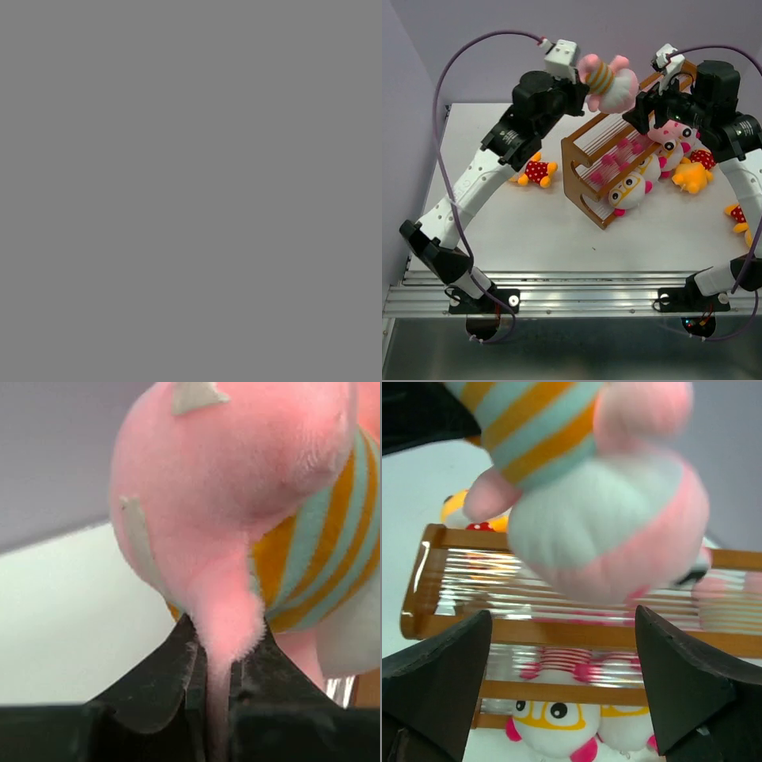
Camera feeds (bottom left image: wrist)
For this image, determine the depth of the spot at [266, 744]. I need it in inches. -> 1.4 in
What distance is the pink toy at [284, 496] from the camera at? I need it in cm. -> 10.3 cm
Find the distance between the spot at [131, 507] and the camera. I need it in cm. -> 11.7 cm
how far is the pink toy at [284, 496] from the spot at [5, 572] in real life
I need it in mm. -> 606 mm
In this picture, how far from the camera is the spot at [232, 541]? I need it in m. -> 0.112 m
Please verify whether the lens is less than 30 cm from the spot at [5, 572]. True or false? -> false
